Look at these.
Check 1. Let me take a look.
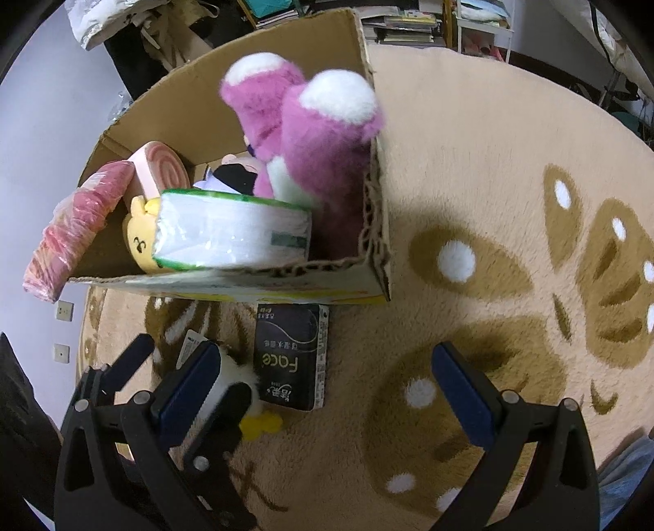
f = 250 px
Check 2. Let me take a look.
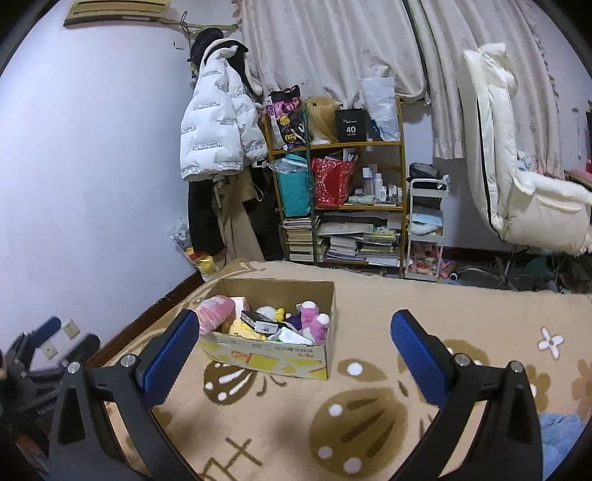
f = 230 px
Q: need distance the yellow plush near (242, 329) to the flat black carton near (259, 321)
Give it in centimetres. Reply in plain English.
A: The vector from the yellow plush near (242, 329) to the flat black carton near (259, 321) has a length of 4.6 centimeters.
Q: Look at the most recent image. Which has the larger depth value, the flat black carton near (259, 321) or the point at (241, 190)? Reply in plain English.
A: Looking at the flat black carton near (259, 321) and the point at (241, 190), the one further back is the point at (241, 190).
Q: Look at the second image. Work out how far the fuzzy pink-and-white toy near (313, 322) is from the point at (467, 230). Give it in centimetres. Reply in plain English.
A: The distance from the fuzzy pink-and-white toy near (313, 322) to the point at (467, 230) is 135.3 centimeters.
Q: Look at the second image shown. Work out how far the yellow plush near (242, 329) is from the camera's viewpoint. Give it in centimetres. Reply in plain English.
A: Relative to the camera, the yellow plush near (242, 329) sits at a depth of 38.6 centimeters.
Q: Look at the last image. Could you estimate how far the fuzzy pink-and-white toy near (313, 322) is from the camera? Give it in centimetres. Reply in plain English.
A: The estimated depth of the fuzzy pink-and-white toy near (313, 322) from the camera is 32.4 centimeters.
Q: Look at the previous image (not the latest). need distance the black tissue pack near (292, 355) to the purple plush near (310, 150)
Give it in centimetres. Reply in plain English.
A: distance from the black tissue pack near (292, 355) to the purple plush near (310, 150) is roughly 11.1 centimeters
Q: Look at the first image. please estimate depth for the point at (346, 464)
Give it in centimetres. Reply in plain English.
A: Looking through the camera, the point at (346, 464) is about 13.4 centimeters away.
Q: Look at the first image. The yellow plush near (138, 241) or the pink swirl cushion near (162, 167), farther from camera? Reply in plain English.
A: Seen from the camera, of the yellow plush near (138, 241) and the pink swirl cushion near (162, 167) the further one is the pink swirl cushion.
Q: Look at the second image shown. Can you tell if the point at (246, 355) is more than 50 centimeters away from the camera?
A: no
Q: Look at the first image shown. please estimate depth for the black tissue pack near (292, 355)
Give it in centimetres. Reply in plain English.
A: From the lens, the black tissue pack near (292, 355) is about 13.7 centimeters away.
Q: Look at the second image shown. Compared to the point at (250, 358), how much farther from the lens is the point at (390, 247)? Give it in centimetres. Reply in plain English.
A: Relative to the point at (250, 358), the point at (390, 247) is further back by 82.0 centimeters.
